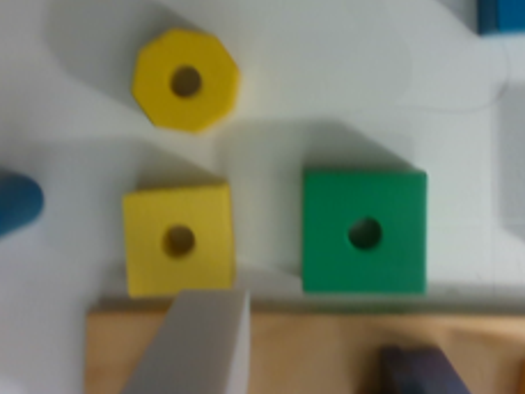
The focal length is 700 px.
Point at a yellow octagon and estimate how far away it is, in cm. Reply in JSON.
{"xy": [186, 74], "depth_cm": 36.1}
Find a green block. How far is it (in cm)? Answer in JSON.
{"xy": [374, 211], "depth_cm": 33.8}
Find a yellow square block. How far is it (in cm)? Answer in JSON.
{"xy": [179, 230], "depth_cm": 36.1}
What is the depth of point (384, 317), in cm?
35.8
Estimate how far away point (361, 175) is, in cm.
33.7
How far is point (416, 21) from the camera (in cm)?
36.5
